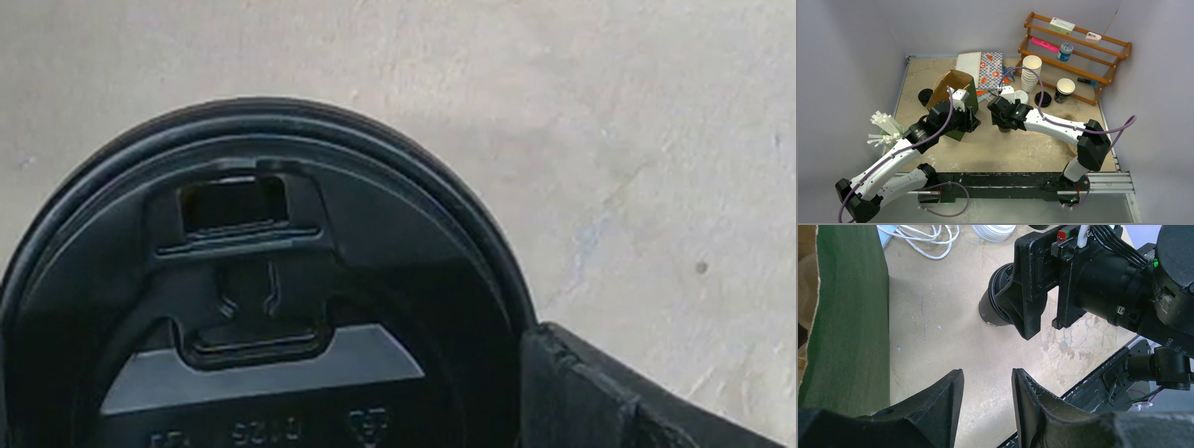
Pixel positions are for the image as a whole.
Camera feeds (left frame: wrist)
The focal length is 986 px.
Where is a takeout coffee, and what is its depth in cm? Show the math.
Location: (270, 411)
Edge pixels: (11, 393), (519, 350)
Span in pixels = sqrt((519 - 11)^2 + (393 - 350)^2) = 510 px
True span ≈ 7.6 cm
Depth = focal length * true span / span in pixels = 986 * 7.6 / 510 = 14.7 cm
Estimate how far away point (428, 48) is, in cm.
25.8
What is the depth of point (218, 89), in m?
0.259
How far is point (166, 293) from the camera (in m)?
0.145
